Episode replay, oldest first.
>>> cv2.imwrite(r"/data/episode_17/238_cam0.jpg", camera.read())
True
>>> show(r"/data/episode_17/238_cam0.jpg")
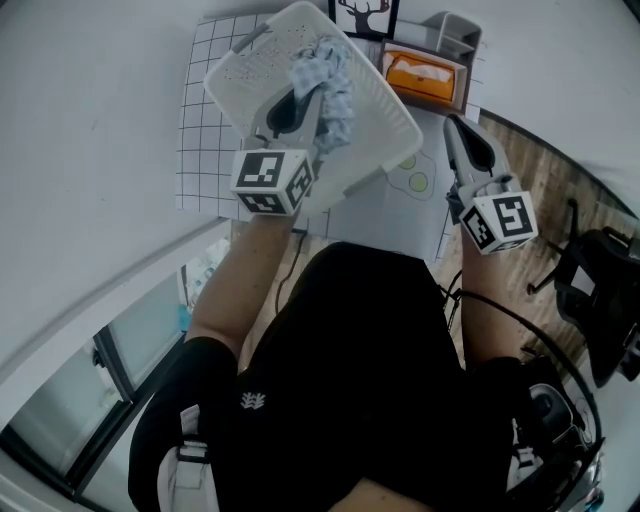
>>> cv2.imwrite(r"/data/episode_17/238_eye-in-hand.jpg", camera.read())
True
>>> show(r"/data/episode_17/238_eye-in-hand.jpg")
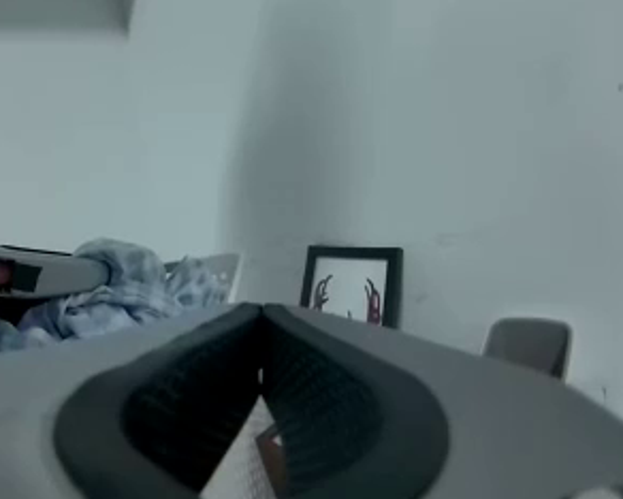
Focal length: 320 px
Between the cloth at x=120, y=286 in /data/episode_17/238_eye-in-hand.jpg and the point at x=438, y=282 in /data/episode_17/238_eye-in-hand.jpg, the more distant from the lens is the point at x=438, y=282 in /data/episode_17/238_eye-in-hand.jpg.
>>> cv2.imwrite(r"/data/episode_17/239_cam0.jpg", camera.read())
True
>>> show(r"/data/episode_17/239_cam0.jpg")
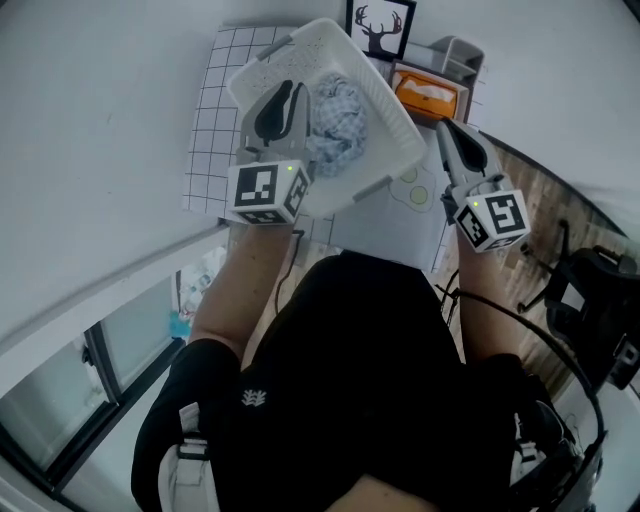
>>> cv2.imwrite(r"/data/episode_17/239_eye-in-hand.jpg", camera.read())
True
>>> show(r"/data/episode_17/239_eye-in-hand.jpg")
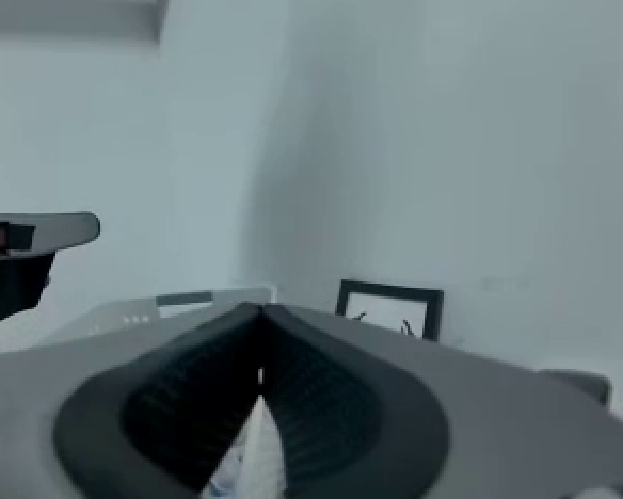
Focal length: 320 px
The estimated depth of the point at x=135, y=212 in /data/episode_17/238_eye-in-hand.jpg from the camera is 868 millimeters.
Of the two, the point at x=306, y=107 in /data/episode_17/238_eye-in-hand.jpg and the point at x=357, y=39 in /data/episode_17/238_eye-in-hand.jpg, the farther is the point at x=306, y=107 in /data/episode_17/238_eye-in-hand.jpg.
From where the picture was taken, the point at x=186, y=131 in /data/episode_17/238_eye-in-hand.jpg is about 677 millimeters away.
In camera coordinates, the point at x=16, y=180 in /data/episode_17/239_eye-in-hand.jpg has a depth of 596 millimeters.
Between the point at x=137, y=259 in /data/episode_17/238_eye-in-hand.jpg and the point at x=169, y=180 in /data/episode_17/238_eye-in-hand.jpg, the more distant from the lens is the point at x=169, y=180 in /data/episode_17/238_eye-in-hand.jpg.
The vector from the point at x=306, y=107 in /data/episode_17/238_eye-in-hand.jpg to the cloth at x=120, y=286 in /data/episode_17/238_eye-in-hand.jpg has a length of 359 millimeters.
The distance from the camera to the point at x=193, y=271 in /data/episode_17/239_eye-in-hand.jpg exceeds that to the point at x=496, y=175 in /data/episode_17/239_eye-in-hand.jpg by 586 millimeters.
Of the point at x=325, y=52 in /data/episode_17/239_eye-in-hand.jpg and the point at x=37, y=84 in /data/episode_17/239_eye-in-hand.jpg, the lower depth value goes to the point at x=325, y=52 in /data/episode_17/239_eye-in-hand.jpg.
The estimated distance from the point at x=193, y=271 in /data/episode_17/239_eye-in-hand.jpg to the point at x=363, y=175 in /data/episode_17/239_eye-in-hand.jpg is 650 millimeters.
